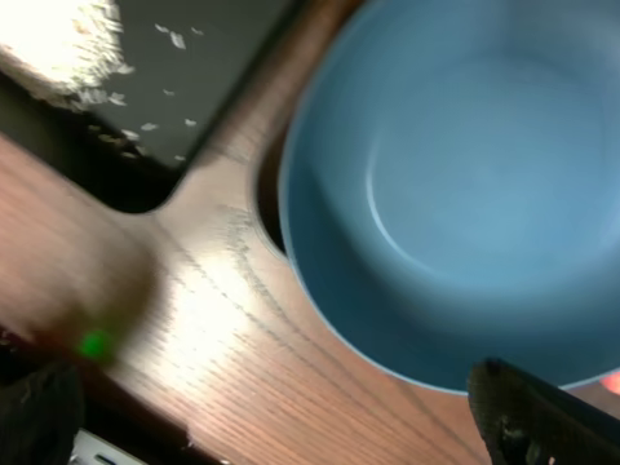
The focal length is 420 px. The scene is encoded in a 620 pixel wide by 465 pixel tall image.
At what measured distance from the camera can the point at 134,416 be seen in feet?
0.951

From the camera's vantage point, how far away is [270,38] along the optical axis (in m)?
0.198

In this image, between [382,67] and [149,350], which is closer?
[382,67]

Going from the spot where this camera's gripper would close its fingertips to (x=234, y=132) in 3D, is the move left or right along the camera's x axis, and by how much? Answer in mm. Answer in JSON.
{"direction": "left", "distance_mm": 30}

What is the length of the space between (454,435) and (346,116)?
9.06 inches

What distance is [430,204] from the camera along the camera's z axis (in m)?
0.229

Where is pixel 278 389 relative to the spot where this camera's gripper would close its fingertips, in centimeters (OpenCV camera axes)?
(-1.2, 7.1, 18.5)

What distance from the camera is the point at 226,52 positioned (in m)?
0.200

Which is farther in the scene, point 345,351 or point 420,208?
point 345,351

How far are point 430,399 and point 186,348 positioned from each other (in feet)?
0.538

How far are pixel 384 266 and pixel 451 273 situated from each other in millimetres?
39

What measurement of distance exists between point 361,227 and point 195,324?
0.398 ft

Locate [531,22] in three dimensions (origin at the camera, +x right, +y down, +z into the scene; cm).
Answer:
(9.5, -9.1, 18.9)

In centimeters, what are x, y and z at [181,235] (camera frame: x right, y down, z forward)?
(-7.5, 0.2, 23.9)

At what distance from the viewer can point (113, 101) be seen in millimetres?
207

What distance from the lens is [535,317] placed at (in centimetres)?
23.5

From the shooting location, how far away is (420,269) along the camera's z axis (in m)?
0.243

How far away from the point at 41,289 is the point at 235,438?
16.8 cm

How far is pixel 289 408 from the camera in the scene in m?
0.286

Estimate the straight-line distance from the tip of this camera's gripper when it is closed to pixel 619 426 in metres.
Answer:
0.063

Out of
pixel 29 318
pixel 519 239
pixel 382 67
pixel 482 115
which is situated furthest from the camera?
pixel 29 318

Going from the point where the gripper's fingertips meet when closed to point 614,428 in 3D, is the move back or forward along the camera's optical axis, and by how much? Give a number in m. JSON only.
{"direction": "back", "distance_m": 0.029}

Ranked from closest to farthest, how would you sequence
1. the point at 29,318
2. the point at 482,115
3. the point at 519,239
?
the point at 482,115 < the point at 519,239 < the point at 29,318

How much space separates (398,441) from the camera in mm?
296

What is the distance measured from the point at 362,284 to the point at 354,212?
0.040 metres

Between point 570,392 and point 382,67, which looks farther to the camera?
point 570,392

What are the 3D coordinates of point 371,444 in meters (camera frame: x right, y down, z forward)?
(0.042, 0.149, 0.298)
